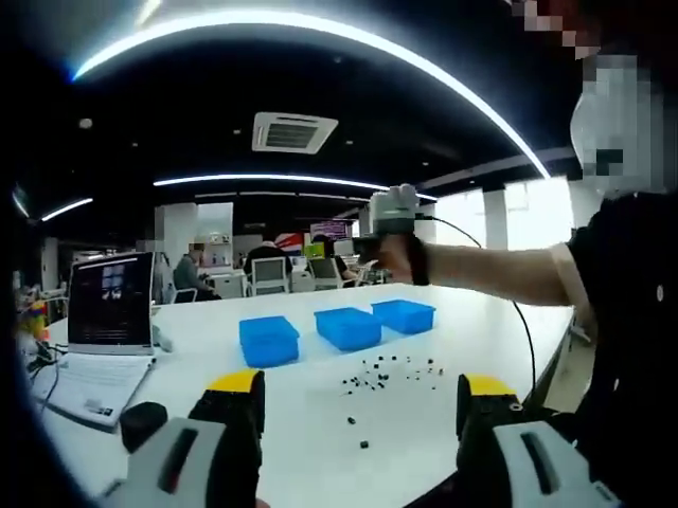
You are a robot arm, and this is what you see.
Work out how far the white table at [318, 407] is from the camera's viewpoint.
Approx. 0.9 feet.
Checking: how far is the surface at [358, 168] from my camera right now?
Approx. 12.2 feet.
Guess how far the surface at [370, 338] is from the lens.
Approx. 1.6 feet.
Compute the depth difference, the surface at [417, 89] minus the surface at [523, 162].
Approx. -3.4 feet.
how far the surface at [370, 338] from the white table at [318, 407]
Approx. 0.8 feet.
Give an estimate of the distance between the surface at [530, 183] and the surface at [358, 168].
Approx. 11.5 feet.
